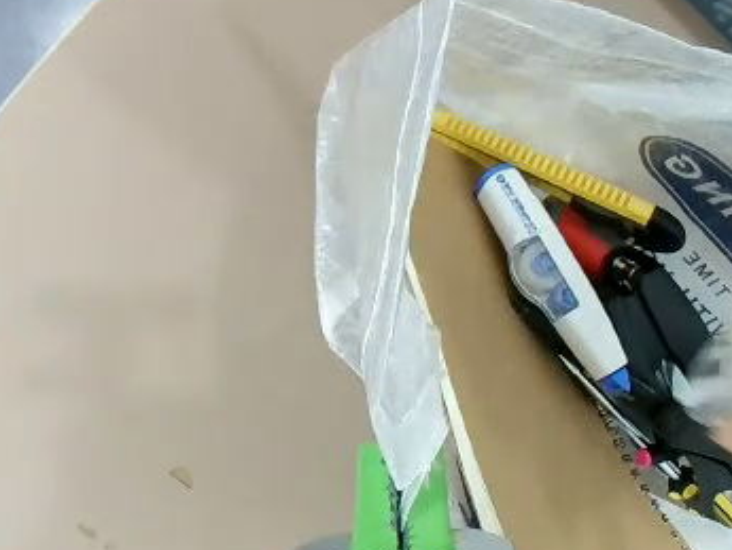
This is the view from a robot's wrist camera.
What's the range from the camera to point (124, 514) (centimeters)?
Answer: 36.4
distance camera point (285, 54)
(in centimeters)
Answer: 36.6
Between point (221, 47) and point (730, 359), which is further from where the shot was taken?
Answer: point (221, 47)
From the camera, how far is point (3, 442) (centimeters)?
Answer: 35.7
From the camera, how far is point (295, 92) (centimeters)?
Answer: 36.6
